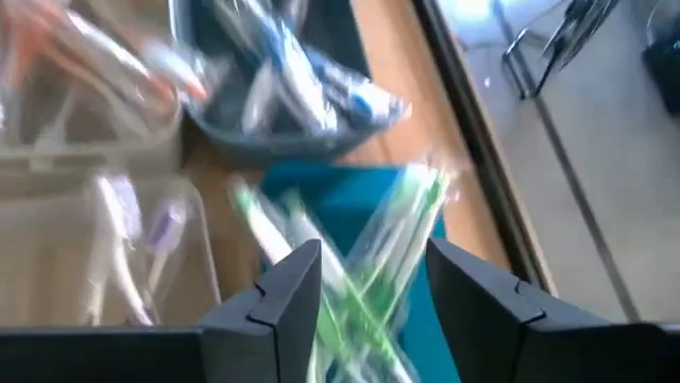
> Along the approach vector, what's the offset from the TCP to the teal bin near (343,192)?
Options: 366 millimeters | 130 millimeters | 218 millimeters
130 millimeters
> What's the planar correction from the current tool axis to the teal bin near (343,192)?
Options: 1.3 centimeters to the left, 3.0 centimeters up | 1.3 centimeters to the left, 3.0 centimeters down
1.3 centimeters to the left, 3.0 centimeters down
